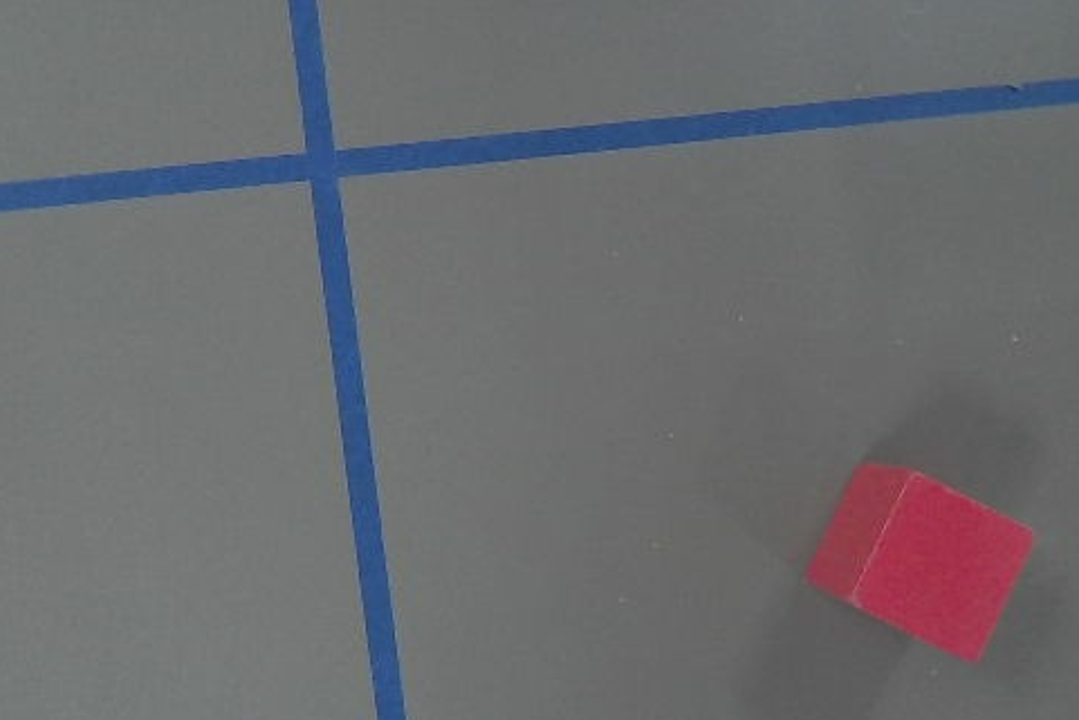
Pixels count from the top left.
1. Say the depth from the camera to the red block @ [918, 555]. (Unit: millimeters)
Approximately 348 mm.
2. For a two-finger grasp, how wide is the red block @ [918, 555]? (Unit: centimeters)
Approximately 6.4 cm.
